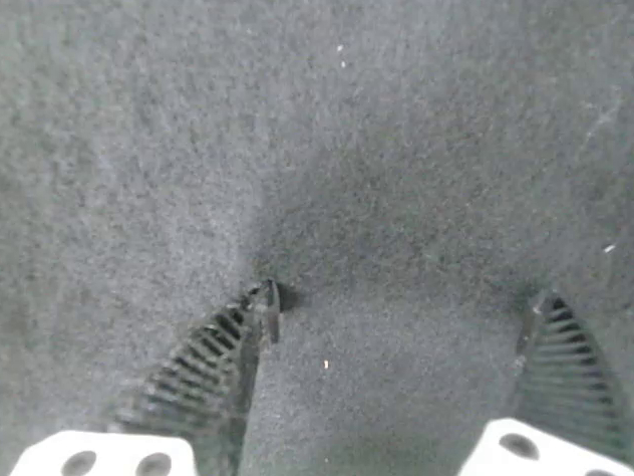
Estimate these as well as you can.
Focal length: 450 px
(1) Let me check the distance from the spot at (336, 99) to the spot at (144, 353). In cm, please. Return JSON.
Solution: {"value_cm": 8.5}
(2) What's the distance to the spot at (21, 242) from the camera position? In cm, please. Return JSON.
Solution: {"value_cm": 11.3}
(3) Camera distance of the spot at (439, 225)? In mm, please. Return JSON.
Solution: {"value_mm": 115}
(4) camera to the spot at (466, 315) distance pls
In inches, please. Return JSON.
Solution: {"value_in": 4.9}
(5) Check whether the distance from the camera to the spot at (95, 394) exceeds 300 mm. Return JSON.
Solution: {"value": false}
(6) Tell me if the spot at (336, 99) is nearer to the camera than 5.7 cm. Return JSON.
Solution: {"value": false}
